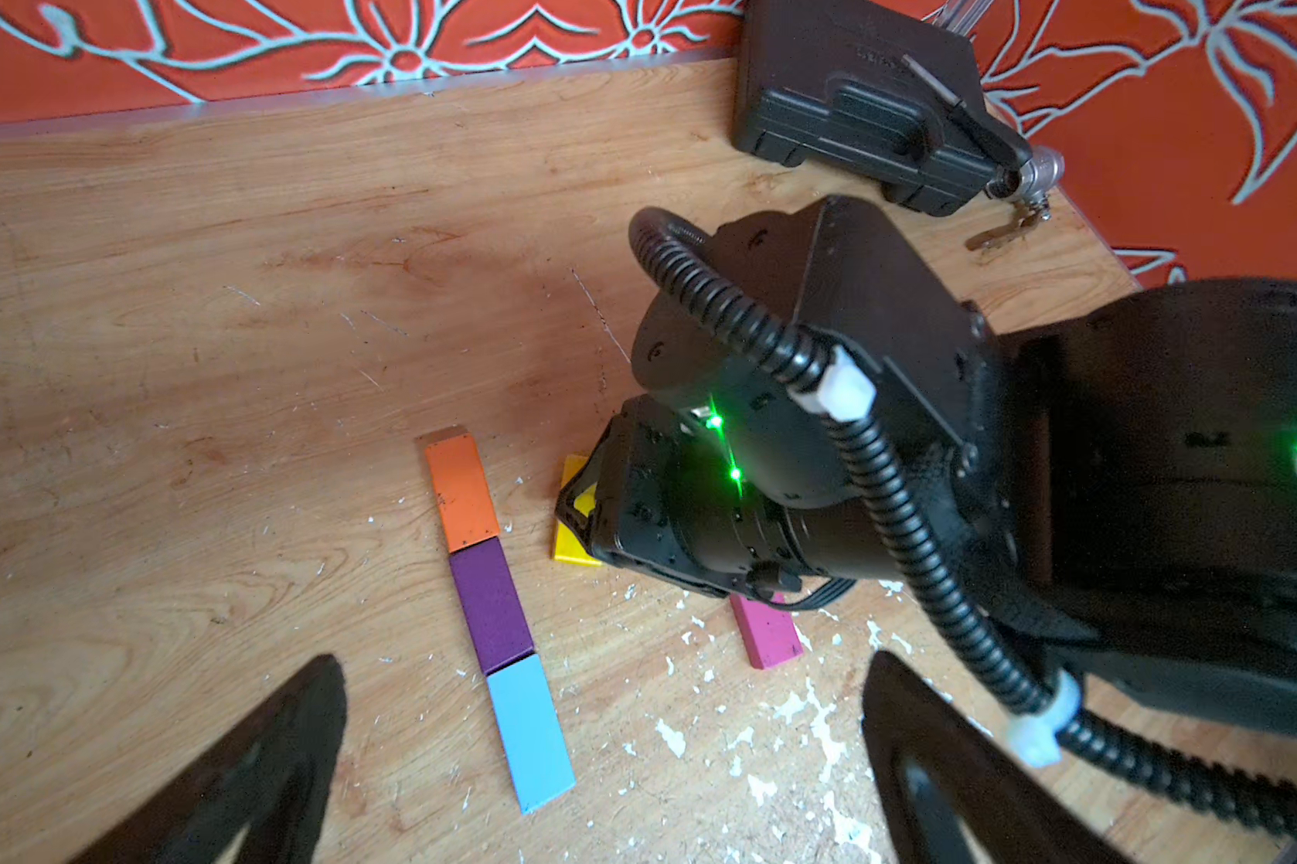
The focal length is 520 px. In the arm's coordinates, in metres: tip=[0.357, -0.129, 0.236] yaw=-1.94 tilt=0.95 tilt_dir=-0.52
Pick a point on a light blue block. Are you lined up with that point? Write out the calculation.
Light blue block: at (532, 731)
Where the gripper would land if it went straight down: (525, 671)
Gap right in the image ≈ 0.004 m
Gap up in the image ≈ -0.025 m
Image right, in the arm's axes = (cos(yaw), sin(yaw)) = (cos(-1.94), sin(-1.94)) = (-0.361, -0.933)
Image up, in the arm's axes = (-sin(yaw), cos(yaw)) = (0.933, -0.361)
Move = gap right × image right + gap up × image up = 0.004 × (-0.361, -0.933) + (-0.025) × (0.933, -0.361) = (-0.025, 0.005) m
Goal = tip + move = (0.357, -0.129) + (-0.025, 0.005) = (0.332, -0.124) m
Distance to move = √((-0.025)² + 0.005²) = 0.025 m
Lined up (within 0.02 m)? 0.025 ≥ 0.02, so no
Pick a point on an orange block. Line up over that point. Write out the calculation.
Orange block: at (462, 499)
Where the gripper would land if it went straight down: (525, 671)
Gap right in the image ≈ -0.042 m
Gap up in the image ≈ 0.083 m
Image right, in the arm's axes = (cos(yaw), sin(yaw)) = (cos(-1.94), sin(-1.94)) = (-0.361, -0.933)
Image up, in the arm's axes = (-sin(yaw), cos(yaw)) = (0.933, -0.361)
Move = gap right × image right + gap up × image up = -0.042 × (-0.361, -0.933) + 0.083 × (0.933, -0.361) = (0.093, 0.009) m
Goal = tip + move = (0.357, -0.129) + (0.093, 0.009) = (0.450, -0.120) m
Distance to move = √(0.093² + 0.009²) = 0.093 m
Already lined up (within 0.02 m)? 0.093 ≥ 0.02, so no
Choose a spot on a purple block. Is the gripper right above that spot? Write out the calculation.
Purple block: at (491, 607)
Where the gripper would land if it went straight down: (525, 671)
Gap right in the image ≈ -0.021 m
Gap up in the image ≈ 0.028 m
Image right, in the arm's axes = (cos(yaw), sin(yaw)) = (cos(-1.94), sin(-1.94)) = (-0.361, -0.933)
Image up, in the arm's axes = (-sin(yaw), cos(yaw)) = (0.933, -0.361)
Move = gap right × image right + gap up × image up = -0.021 × (-0.361, -0.933) + 0.028 × (0.933, -0.361) = (0.034, 0.009) m
Goal = tip + move = (0.357, -0.129) + (0.034, 0.009) = (0.391, -0.120) m
Distance to move = √(0.034² + 0.009²) = 0.035 m
Lined up (within 0.02 m)? 0.035 ≥ 0.02, so no
